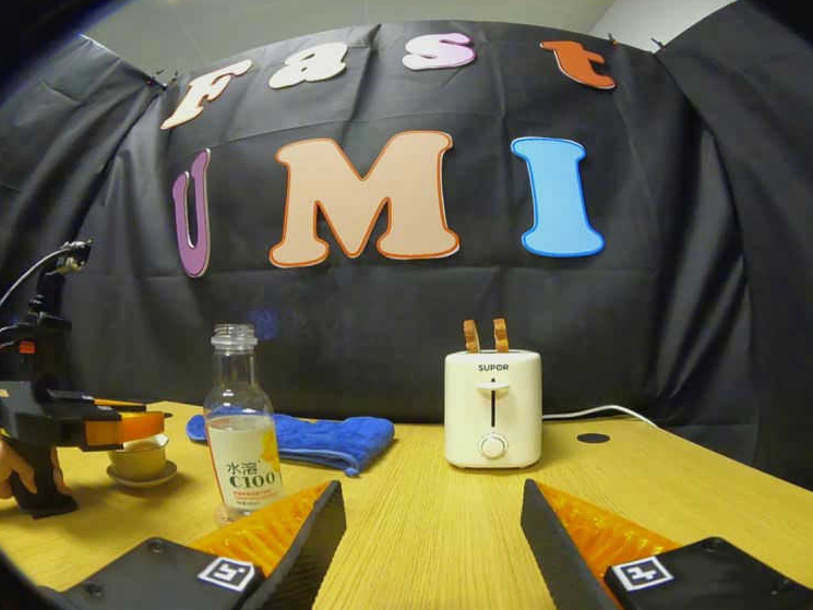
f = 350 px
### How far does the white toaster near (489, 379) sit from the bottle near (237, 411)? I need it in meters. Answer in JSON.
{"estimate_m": 0.280}

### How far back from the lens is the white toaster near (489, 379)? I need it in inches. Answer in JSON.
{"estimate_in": 16.2}

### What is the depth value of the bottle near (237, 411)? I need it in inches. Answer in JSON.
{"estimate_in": 9.4}

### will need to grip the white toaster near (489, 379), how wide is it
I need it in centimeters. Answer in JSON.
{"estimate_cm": 12.2}

